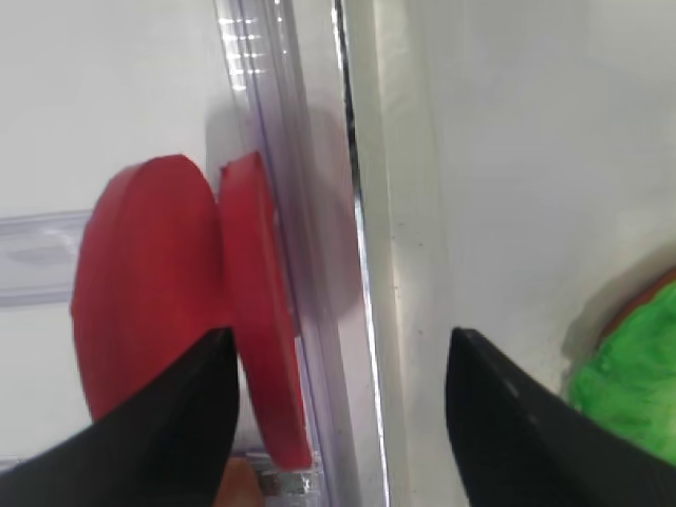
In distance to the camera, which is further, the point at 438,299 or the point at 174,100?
the point at 438,299

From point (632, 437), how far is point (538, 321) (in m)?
0.05

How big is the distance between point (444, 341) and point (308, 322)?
51 mm

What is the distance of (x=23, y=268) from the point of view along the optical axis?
0.19m

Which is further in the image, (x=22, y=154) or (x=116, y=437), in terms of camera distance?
(x=22, y=154)

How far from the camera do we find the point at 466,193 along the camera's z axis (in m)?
0.17

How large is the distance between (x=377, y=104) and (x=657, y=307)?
106mm

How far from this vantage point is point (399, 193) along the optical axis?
0.17m

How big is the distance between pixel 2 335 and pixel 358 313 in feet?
0.45

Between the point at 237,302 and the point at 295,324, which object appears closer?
the point at 237,302

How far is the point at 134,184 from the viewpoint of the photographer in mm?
112

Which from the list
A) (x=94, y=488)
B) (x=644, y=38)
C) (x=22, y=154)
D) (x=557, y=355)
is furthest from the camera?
(x=557, y=355)

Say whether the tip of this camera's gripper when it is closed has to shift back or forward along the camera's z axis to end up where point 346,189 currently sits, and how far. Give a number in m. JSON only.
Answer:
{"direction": "forward", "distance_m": 0.049}

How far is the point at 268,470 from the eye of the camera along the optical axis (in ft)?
0.73

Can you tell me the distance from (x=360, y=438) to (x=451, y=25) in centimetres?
16.2

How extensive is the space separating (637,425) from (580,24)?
13.5 cm

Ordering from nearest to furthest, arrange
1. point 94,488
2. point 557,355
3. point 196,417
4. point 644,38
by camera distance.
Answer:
point 94,488
point 196,417
point 644,38
point 557,355

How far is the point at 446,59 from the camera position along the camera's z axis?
0.15 metres

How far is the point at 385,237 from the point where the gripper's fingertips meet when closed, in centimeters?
6.3

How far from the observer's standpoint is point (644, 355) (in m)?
0.17

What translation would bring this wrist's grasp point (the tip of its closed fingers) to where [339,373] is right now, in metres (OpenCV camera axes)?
(-0.001, 0.028, 0.081)

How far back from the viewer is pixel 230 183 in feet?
0.37

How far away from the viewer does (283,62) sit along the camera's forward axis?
0.15 meters

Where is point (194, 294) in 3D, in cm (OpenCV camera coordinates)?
(-3.7, 1.7, 13.4)

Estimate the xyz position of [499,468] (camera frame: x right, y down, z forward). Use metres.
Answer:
(0.027, 0.040, 0.087)

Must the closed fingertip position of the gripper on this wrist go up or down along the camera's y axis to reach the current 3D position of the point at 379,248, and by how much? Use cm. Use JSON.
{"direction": "up", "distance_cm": 2.1}

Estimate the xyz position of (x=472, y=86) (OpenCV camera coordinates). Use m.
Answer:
(0.040, -0.043, 0.155)
